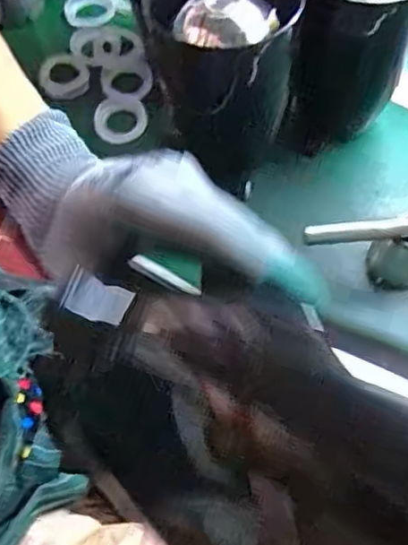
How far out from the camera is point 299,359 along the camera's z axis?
0.224m

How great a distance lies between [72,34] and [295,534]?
0.695m

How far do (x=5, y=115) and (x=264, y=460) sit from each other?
9.23 inches

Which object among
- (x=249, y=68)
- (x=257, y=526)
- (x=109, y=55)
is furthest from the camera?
(x=109, y=55)

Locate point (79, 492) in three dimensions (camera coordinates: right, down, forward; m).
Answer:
(-0.092, 0.163, 0.444)

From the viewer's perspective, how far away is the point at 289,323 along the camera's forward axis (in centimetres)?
23.3

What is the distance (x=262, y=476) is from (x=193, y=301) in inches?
3.02

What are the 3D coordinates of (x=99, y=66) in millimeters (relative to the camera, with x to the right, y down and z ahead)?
(-119, -236, 716)

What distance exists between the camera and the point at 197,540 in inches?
8.71

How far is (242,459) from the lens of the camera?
8.54 inches

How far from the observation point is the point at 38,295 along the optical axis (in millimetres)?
481

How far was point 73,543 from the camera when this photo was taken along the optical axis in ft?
1.364

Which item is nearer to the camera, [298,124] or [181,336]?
[181,336]

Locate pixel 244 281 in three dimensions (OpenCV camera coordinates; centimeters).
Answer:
(1.7, 0.4, 24.9)

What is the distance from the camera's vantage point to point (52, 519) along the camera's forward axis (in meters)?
0.439

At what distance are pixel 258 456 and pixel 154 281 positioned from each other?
88 mm

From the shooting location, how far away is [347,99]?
0.605 m

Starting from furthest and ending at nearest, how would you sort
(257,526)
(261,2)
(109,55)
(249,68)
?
(109,55) > (249,68) > (261,2) > (257,526)

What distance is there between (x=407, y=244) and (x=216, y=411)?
354 millimetres

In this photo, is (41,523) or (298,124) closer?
(41,523)

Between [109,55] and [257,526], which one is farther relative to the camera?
[109,55]

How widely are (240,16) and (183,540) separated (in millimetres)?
422

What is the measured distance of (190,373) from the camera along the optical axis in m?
0.240
